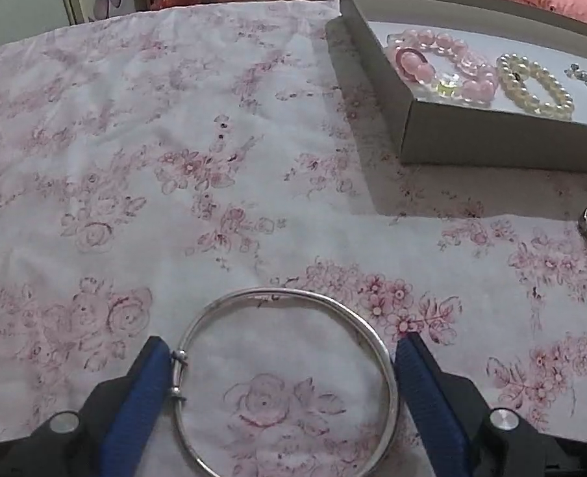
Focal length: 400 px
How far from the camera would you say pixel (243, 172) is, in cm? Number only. 17.6
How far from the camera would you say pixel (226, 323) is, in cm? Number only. 13.0
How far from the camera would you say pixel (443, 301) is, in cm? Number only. 13.6
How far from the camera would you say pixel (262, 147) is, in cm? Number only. 18.6
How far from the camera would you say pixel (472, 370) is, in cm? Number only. 11.9
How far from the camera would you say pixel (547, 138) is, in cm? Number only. 16.2
